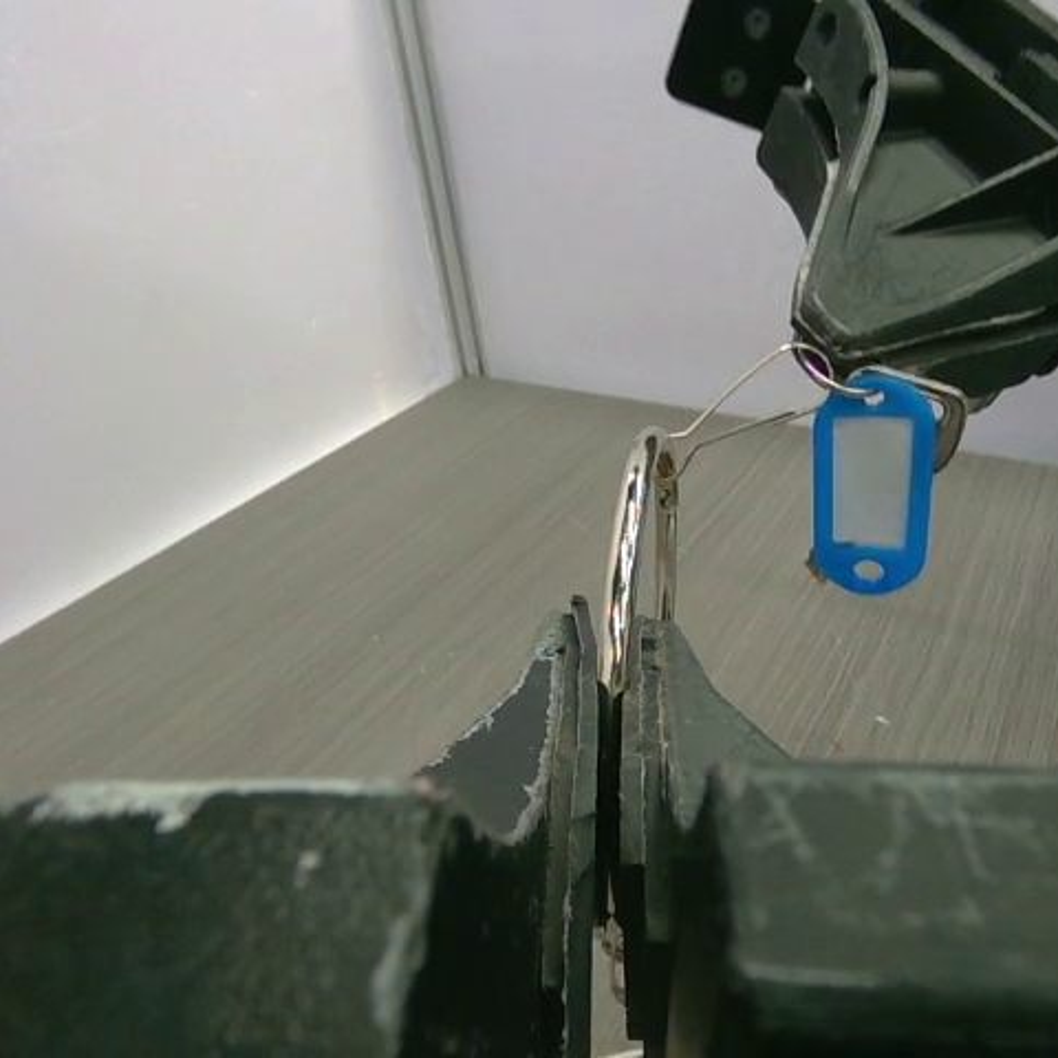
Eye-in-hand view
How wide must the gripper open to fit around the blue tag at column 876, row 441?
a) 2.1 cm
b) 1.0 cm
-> a)
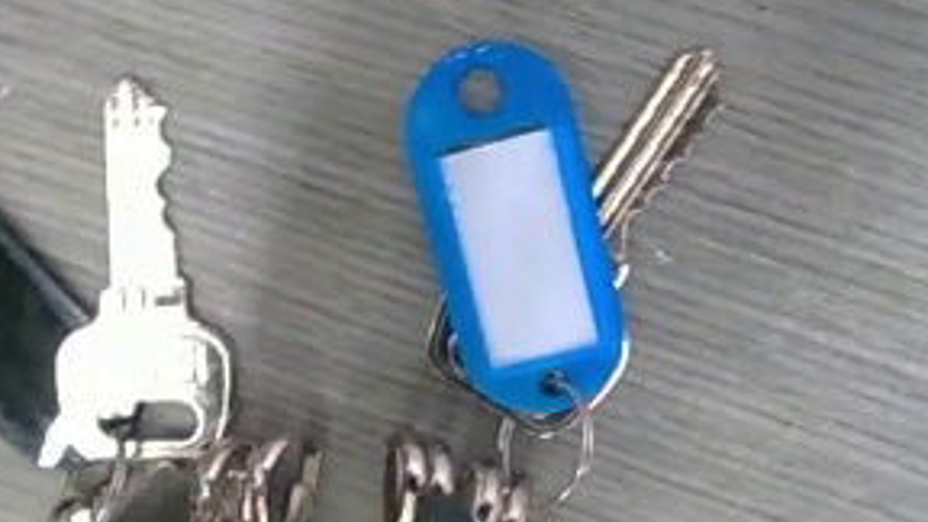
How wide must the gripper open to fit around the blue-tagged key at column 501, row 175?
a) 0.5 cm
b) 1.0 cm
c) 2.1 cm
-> c)
